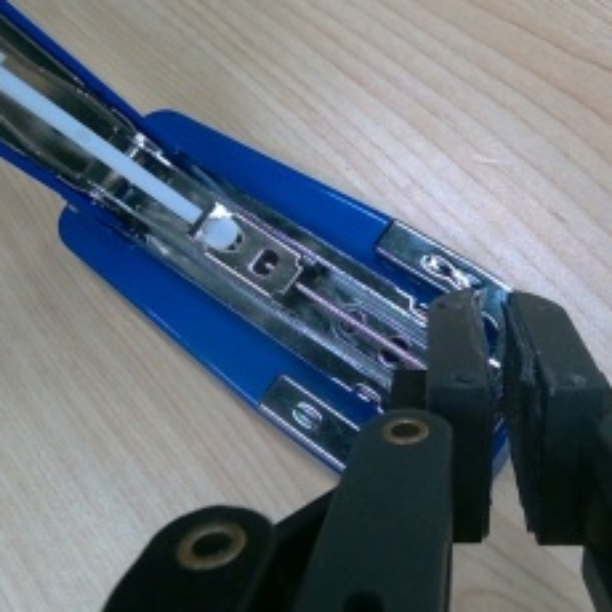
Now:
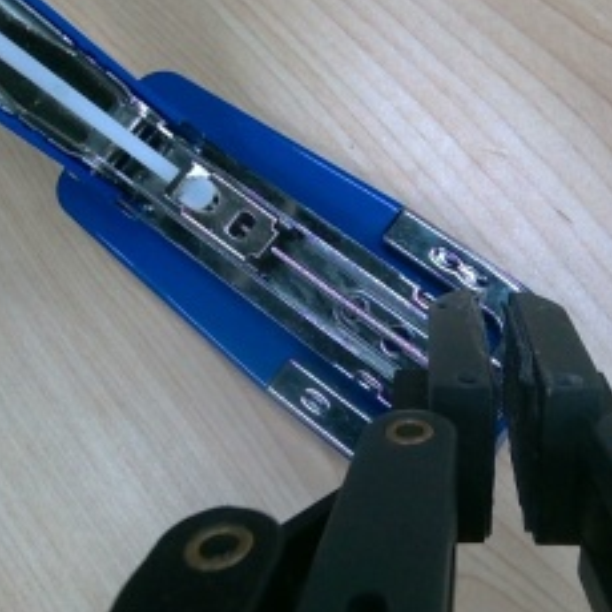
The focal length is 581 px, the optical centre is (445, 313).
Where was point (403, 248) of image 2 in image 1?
[394, 257]
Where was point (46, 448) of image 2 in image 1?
[38, 482]
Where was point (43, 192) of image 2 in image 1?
[48, 230]
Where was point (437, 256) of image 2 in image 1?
[429, 263]
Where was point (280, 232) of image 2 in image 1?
moved
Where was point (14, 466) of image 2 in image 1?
[3, 504]
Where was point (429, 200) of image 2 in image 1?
[425, 213]
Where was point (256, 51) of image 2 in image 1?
[254, 91]
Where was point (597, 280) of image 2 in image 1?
[597, 275]
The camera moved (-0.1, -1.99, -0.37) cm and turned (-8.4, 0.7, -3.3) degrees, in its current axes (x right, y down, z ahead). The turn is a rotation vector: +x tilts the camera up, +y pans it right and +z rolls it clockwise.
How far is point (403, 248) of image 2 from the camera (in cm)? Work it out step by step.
In image 1: (394, 257)
Lens distortion: small
Corrected for the turn = (394, 257) rotated by (8.4, -0.7, 3.3) degrees = (391, 166)
Shift in y = 166 - 248 = -82 px
Pixels from centre = 166 - 313 = -147 px
Depth = (focal length × move down - pixels from centre × move ahead) / shift = (581 × (-1.99) - (-147) × (-0.37)) / (-82) = (-1156.19 - 54.39) / (-82) = -1210.58 / (-82) = 14.8 cm
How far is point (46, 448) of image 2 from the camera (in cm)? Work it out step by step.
In image 1: (38, 482)
Lens distortion: small
Corrected for the turn = (38, 482) rotated by (8.4, -0.7, 3.3) degrees = (33, 371)
Shift in y = 371 - 448 = -77 px
Pixels from centre = 371 - 313 = 58 px
Depth = (focal length × move down - pixels from centre × move ahead) / shift = (581 × (-1.99) - 58 × (-0.37)) / (-77) = (-1156.19 - (-21.46)) / (-77) = -1134.73 / (-77) = 14.7 cm
